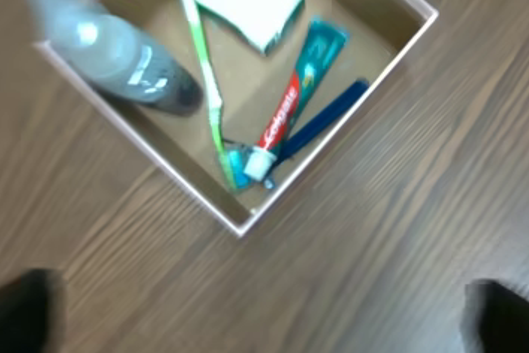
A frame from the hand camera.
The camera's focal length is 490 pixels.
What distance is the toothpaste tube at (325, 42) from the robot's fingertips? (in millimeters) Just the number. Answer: 326
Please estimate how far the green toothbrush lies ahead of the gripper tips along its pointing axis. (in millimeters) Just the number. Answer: 297
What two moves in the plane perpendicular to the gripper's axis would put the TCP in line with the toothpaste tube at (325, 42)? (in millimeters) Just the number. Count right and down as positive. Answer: (53, 44)
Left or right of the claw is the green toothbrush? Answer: left
